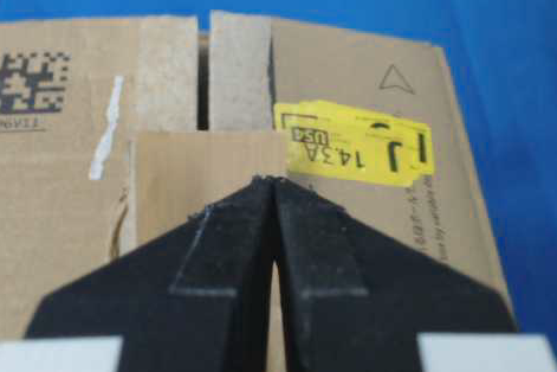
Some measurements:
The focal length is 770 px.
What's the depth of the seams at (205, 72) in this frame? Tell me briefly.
Approximately 11.6 inches.

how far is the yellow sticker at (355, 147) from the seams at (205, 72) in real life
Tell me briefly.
They're about 2.5 inches apart.

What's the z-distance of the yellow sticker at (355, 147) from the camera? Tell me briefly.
The camera is 11.3 inches from the yellow sticker at (355, 147).

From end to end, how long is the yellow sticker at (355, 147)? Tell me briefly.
Around 2.3 inches, longest side.

